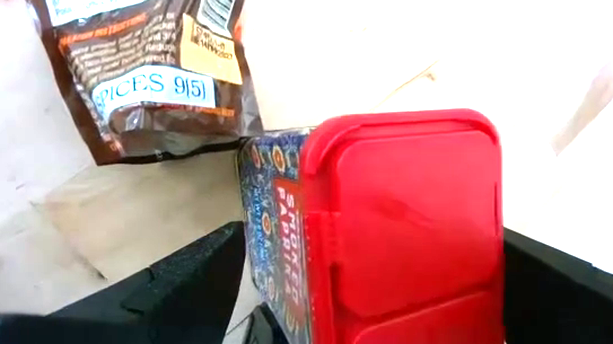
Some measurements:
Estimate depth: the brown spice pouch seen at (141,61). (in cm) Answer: 9.6 cm.
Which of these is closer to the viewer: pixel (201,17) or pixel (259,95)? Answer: Pixel (201,17).
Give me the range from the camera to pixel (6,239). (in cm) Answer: 11.6 cm.
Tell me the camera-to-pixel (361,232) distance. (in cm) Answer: 6.8 cm.
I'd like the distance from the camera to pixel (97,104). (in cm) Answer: 10.0 cm.
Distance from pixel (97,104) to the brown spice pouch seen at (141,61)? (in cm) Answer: 1.8 cm.
